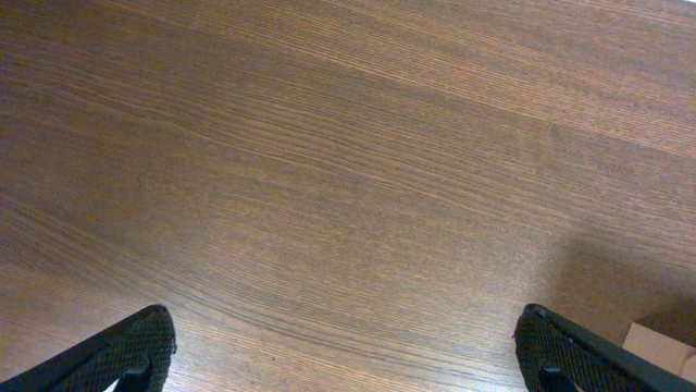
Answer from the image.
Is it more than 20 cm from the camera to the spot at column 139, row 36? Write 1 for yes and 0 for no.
1

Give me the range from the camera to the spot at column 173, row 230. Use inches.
About 13.6 in

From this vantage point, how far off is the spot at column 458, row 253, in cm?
About 33.9 cm

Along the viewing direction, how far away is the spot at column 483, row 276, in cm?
About 33.8 cm

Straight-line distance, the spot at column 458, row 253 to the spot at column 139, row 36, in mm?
About 385 mm

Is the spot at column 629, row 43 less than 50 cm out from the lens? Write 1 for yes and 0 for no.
1

